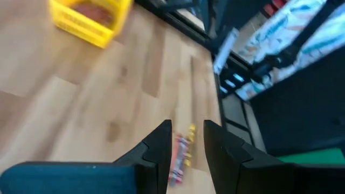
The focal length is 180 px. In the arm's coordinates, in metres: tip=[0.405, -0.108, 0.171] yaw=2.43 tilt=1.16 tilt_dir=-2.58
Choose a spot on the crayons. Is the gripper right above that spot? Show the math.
Crayons: pixel (180, 156)
Where the gripper would land: (103, 190)
Error right in the image ≈ 0.119 m
Error up in the image ≈ 0.069 m
Image right, in the arm's axes = (cos(yaw), sin(yaw)) = (cos(2.43), sin(2.43)) = (-0.757, 0.653)
Image up, in the arm's axes = (-sin(yaw), cos(yaw)) = (-0.653, -0.757)
Move = error right × image right + error up × image up = 0.119 × (-0.757, 0.653) + 0.069 × (-0.653, -0.757) = (-0.135, 0.025) m
New position = tip + move = (0.405, -0.108) + (-0.135, 0.025) = (0.270, -0.083) m
Length of the move = √((-0.135)² + 0.025²) = 0.137 m
Lined up (within 0.02 m)? 0.137 ≥ 0.02, so no
